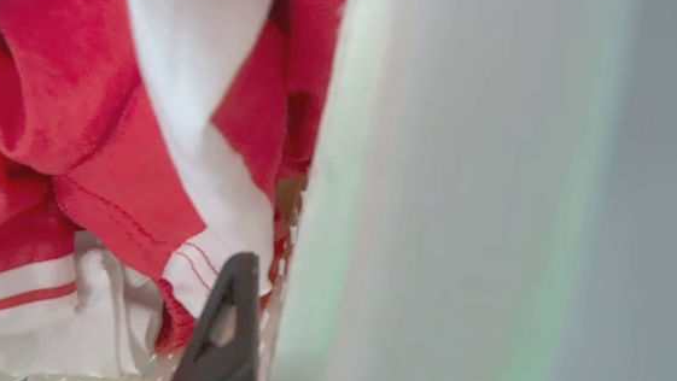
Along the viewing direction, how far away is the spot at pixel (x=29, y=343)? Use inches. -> ~6.4 inches
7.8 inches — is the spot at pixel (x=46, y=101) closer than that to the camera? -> yes
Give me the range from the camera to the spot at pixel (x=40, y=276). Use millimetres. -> ~154 millimetres
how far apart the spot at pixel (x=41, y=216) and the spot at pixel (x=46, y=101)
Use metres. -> ~0.039 metres
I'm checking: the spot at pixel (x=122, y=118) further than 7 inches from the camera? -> no
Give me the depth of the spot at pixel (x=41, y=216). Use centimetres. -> ~15.1 centimetres
